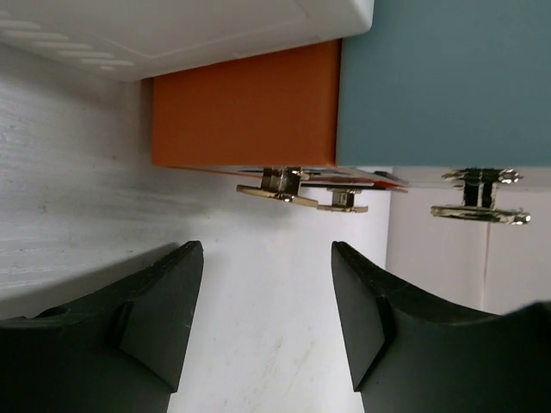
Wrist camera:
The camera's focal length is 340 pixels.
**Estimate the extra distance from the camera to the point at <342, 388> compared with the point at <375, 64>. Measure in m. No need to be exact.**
0.29

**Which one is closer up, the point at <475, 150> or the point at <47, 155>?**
point at <475, 150>

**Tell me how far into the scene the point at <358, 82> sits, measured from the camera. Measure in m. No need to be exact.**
0.08

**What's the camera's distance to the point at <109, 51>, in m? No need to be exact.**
0.09

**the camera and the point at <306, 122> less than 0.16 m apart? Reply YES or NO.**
YES

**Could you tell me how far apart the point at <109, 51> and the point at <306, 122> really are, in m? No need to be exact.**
0.06

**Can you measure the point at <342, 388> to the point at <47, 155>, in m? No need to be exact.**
0.38

